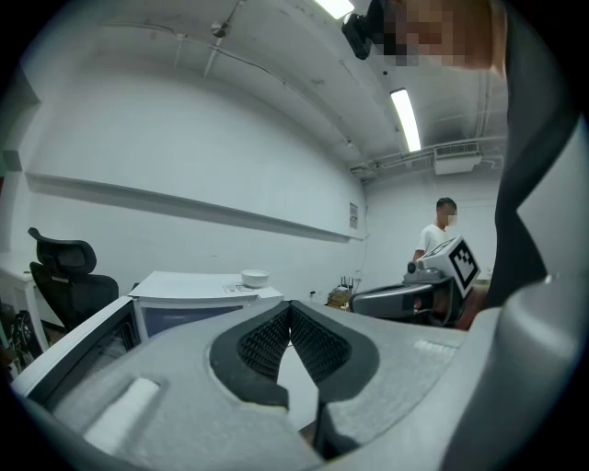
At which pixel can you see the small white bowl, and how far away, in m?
(254, 276), 0.4 m

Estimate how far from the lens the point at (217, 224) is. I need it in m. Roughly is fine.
1.3 m

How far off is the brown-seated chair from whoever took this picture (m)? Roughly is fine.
Not in view

